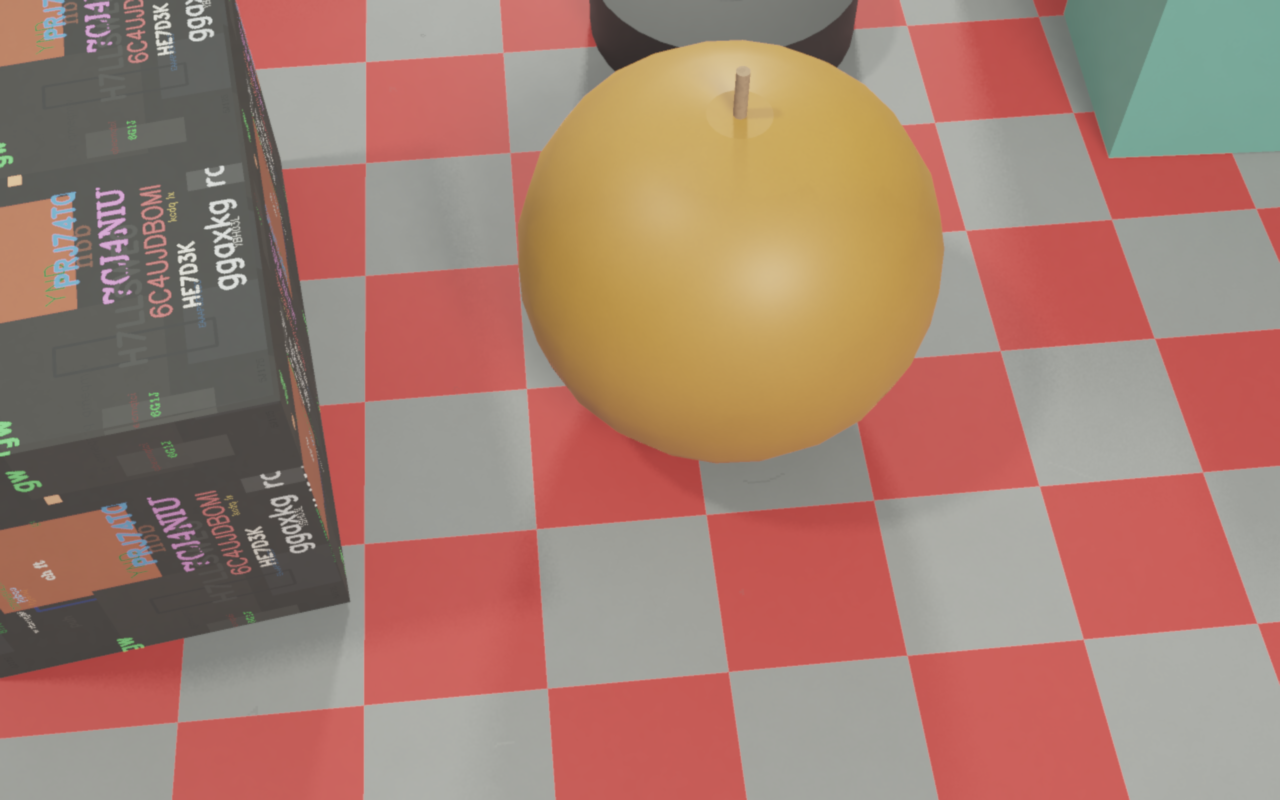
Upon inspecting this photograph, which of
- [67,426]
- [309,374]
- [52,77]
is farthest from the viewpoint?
[309,374]

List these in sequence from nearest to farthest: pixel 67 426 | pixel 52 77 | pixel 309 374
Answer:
pixel 67 426
pixel 52 77
pixel 309 374

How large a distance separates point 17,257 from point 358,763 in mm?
107

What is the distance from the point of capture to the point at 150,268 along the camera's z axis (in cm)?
25.0

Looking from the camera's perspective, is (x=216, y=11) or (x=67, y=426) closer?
(x=67, y=426)

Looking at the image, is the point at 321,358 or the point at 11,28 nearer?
the point at 11,28

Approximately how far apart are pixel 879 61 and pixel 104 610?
0.227 metres

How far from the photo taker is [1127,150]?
0.360 m

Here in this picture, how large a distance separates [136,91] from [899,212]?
0.139 meters

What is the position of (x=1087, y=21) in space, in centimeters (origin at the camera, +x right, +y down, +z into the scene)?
(11.0, -9.3, 37.2)

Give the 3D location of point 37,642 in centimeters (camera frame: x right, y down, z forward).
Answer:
(-11.1, 4.5, 27.8)

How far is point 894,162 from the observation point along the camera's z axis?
27.0 centimetres

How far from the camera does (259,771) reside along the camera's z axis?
27.6cm

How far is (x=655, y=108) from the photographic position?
26.8 cm

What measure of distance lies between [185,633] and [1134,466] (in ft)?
0.635

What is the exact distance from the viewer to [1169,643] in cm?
29.1

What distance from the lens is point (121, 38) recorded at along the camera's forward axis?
0.281m

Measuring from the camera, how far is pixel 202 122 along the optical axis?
26.9 cm

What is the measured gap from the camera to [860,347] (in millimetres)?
267

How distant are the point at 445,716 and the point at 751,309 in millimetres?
96

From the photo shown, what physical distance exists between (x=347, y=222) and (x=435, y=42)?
0.204 feet

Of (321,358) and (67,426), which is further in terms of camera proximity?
(321,358)

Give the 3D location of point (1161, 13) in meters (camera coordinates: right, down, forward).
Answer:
(0.112, -0.083, 0.325)
